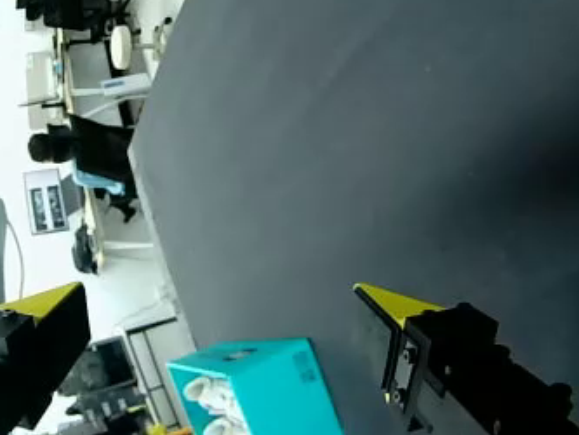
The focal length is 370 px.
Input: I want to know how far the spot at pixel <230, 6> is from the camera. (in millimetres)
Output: approx. 502 mm
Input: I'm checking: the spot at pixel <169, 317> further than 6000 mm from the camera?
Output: no
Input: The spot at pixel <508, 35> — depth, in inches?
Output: approx. 9.1 in
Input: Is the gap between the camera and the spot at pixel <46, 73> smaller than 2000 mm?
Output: no
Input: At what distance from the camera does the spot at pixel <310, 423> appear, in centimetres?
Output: approx. 49.8 cm
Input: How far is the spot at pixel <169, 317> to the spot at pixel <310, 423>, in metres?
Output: approx. 2.860 m
